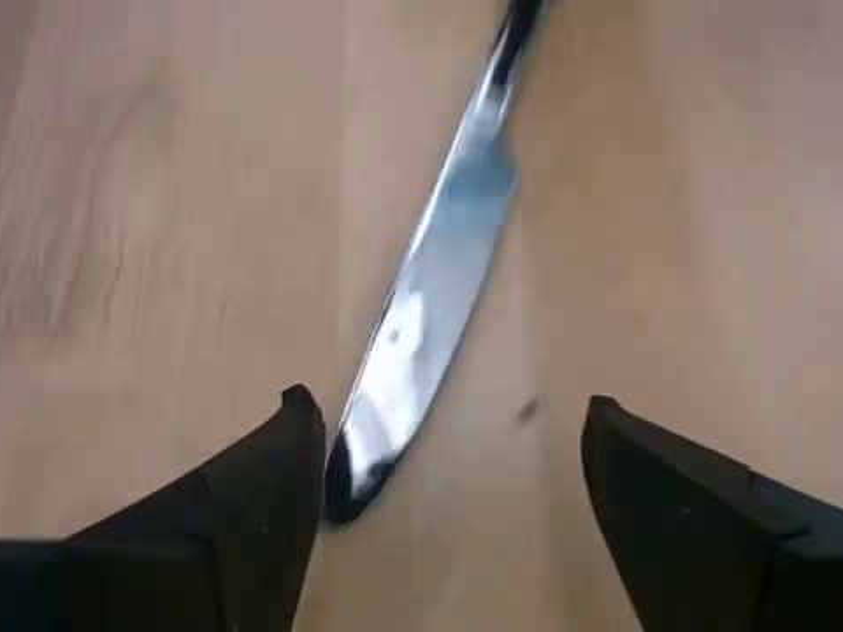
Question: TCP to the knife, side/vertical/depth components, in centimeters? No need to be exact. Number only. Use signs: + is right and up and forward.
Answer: (0, 2, 5)

